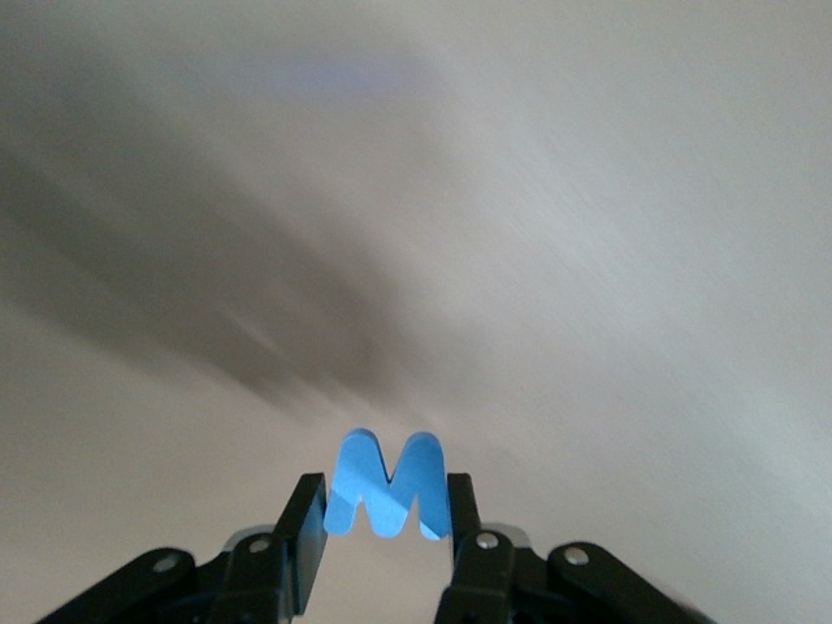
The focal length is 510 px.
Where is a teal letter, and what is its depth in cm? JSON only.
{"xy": [359, 480], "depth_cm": 15.0}
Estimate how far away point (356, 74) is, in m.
0.168
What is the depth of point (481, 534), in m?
0.118
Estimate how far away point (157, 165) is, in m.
0.176
